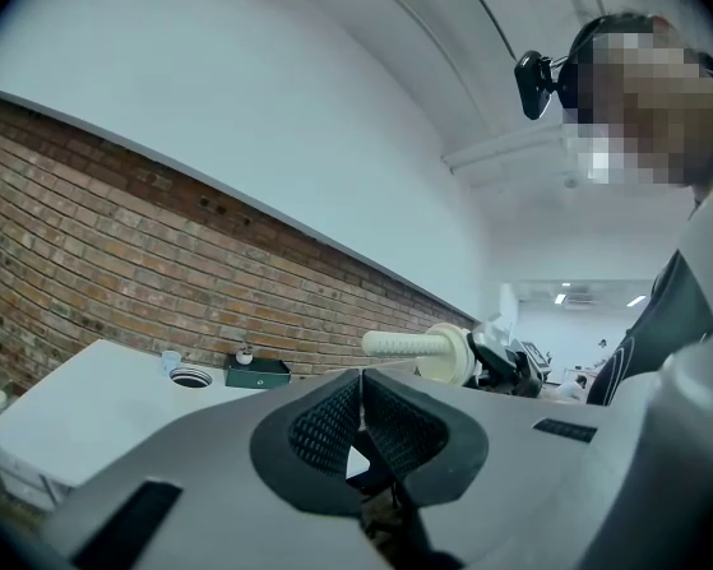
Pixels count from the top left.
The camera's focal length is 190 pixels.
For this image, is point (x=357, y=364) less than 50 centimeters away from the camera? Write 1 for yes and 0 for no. 0
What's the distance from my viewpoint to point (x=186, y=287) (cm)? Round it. Maybe 58 centimeters.
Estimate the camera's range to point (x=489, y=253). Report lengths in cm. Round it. Estimated at 259 centimeters.
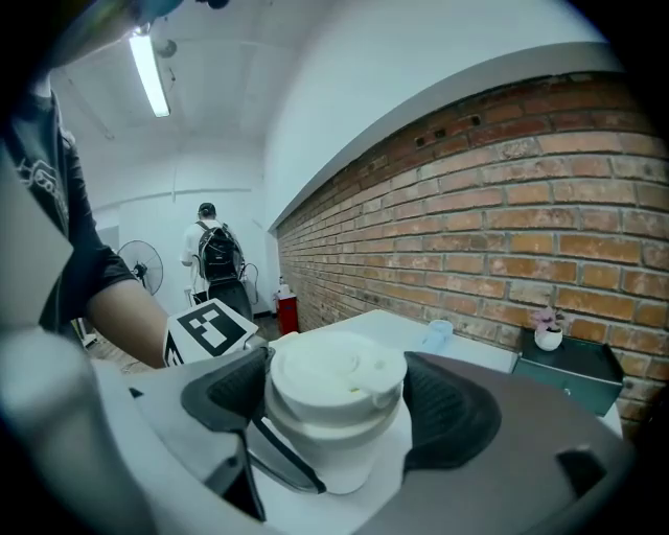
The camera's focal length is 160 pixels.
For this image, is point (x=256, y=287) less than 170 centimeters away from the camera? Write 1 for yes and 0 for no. 0
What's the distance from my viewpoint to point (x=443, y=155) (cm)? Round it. Maybe 35 centimeters.
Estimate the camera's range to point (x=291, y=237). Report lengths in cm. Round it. Estimated at 169 centimeters.
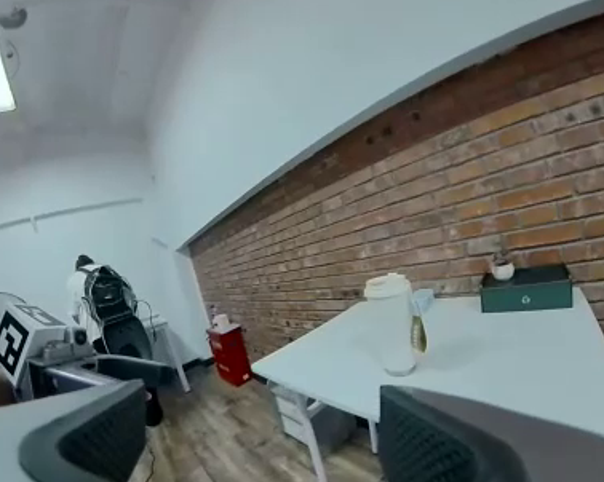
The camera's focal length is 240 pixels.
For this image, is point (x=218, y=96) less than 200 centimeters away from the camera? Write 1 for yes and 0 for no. 1
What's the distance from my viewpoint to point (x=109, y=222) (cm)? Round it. Maybe 204 centimeters.
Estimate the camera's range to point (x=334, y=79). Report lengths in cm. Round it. Estimated at 78 centimeters.
